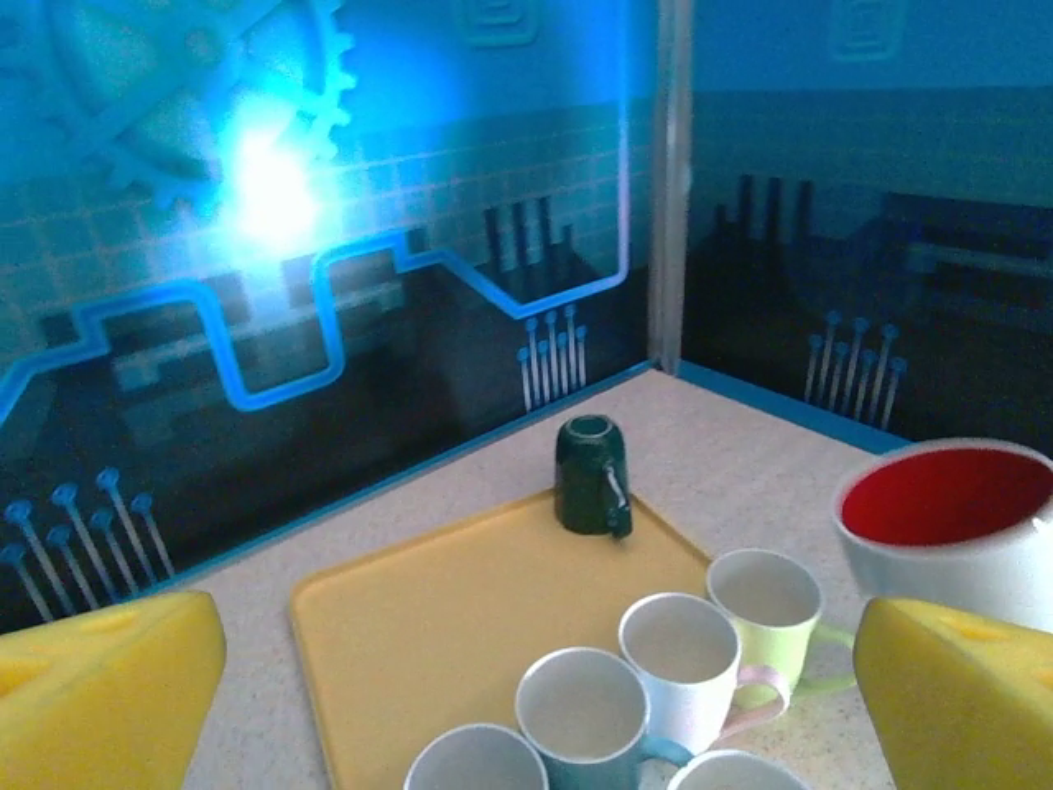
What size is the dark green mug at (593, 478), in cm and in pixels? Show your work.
True span ≈ 12.6 cm
Edge pixels: (593, 415), (593, 534)
Apparent span = 534 - 415 = 119 px
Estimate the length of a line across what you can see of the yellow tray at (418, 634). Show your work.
True span ≈ 38.3 cm
Edge pixels: (312, 696), (705, 555)
Apparent span = sqrt((705 - 312)^2 + (696 - 555)^2) = 418 px
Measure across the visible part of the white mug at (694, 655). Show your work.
True span ≈ 10.5 cm
Edge pixels: (666, 593), (730, 734)
Apparent span = sqrt((730 - 666)^2 + (734 - 593)^2) = 155 px
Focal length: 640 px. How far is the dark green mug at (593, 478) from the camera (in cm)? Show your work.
Distance from the camera = focal length * true span / apparent span = 640 * 12.6 / 119 = 67.8 cm
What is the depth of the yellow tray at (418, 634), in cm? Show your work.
Distance from the camera = focal length * true span / apparent span = 640 * 38.3 / 418 = 58.6 cm
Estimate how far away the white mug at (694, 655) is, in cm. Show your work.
Distance from the camera = focal length * true span / apparent span = 640 * 10.5 / 155 = 43.4 cm
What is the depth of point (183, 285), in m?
0.612
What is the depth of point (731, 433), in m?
0.853
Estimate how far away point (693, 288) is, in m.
1.021
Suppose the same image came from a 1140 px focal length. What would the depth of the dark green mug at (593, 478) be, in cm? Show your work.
Distance from the camera = focal length * true span / apparent span = 1140 * 12.6 / 119 = 120.7 cm
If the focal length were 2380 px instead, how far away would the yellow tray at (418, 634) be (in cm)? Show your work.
Distance from the camera = focal length * true span / apparent span = 2380 * 38.3 / 418 = 218.1 cm
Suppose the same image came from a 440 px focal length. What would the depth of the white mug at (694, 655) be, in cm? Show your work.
Distance from the camera = focal length * true span / apparent span = 440 * 10.5 / 155 = 29.8 cm
